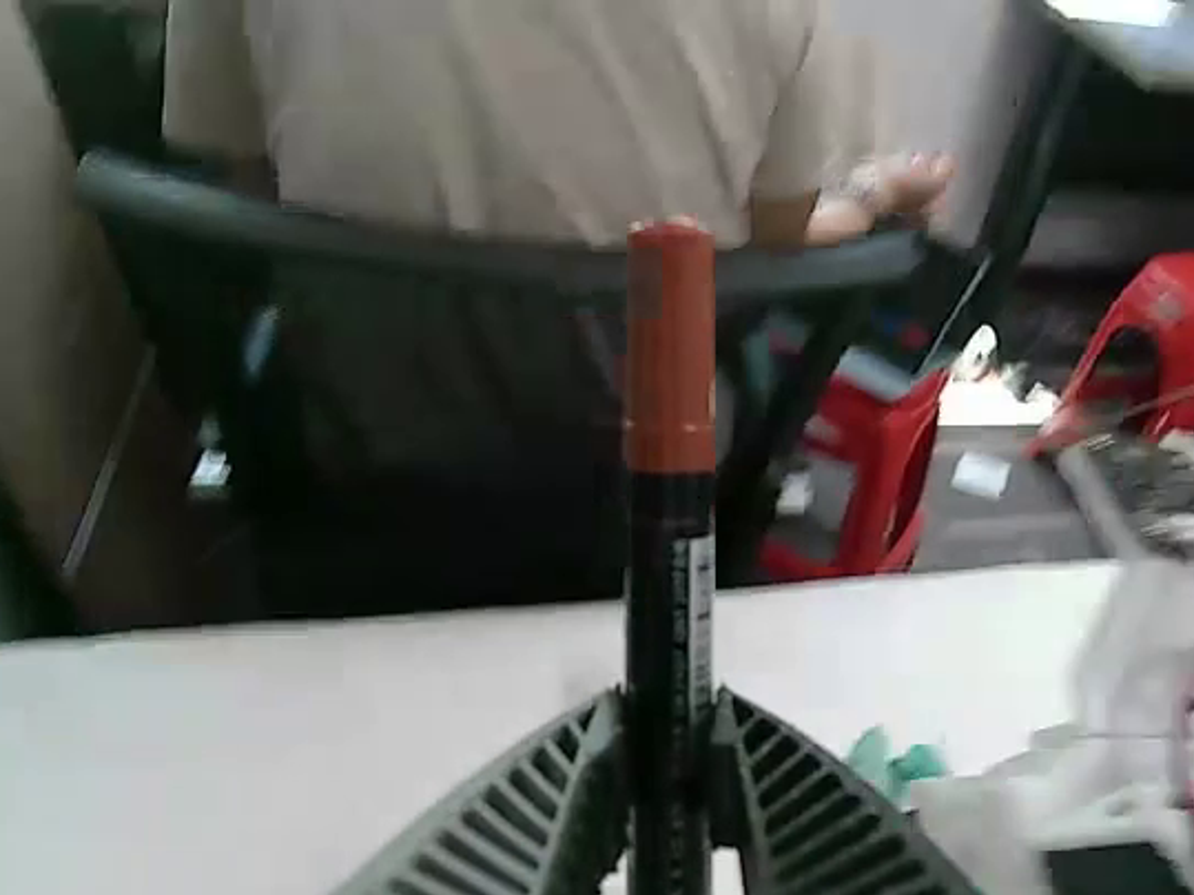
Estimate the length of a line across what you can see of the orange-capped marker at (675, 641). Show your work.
Physical size ≈ 1.1 cm
Edge pixels: (628, 641), (712, 641)
Size in the image = 712 - 628 = 84 px
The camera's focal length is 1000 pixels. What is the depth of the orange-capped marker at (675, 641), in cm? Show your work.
Depth = focal length · physical size / size in the image = 1000 · 1.1 / 84 = 13.1 cm
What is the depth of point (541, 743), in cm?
11.6
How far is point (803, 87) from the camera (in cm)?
64.2
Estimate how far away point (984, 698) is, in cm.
52.3
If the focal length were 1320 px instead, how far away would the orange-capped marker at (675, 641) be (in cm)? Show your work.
Depth = focal length · physical size / size in the image = 1320 · 1.1 / 84 = 17.3 cm
